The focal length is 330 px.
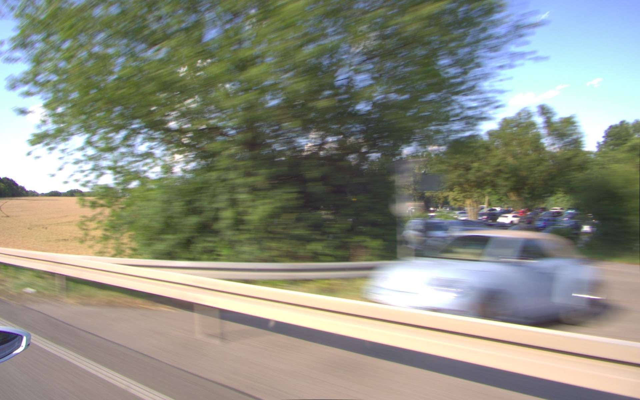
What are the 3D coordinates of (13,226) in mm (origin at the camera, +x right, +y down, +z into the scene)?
(-40892, 2646, 43615)

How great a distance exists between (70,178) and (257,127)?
799cm

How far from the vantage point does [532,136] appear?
24480mm

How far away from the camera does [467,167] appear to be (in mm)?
29723

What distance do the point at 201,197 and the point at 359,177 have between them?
14.2 ft

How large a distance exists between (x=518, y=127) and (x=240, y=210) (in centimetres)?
2674

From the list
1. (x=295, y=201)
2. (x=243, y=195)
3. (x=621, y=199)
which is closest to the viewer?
(x=243, y=195)

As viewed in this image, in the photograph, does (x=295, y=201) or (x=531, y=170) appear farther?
(x=531, y=170)

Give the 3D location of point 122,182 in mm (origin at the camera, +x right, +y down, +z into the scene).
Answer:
(-6734, -766, 11147)

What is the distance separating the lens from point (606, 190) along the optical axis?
13.9 meters

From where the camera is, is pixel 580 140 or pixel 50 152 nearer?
pixel 50 152

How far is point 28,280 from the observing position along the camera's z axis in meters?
6.75

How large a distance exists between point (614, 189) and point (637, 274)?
167 inches

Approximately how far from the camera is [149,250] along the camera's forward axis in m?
8.19

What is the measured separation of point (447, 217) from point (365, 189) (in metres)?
29.1

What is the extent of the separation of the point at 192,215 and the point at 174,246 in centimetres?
91

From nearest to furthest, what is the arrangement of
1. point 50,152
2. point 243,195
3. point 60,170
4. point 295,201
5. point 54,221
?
point 243,195 < point 295,201 < point 50,152 < point 60,170 < point 54,221

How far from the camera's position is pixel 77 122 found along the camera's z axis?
10.00m

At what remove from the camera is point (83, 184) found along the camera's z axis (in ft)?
42.8

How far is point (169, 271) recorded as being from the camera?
242 inches

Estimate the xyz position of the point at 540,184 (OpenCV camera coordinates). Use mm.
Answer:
(17472, -1686, 25949)

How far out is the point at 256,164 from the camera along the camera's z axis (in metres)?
7.67
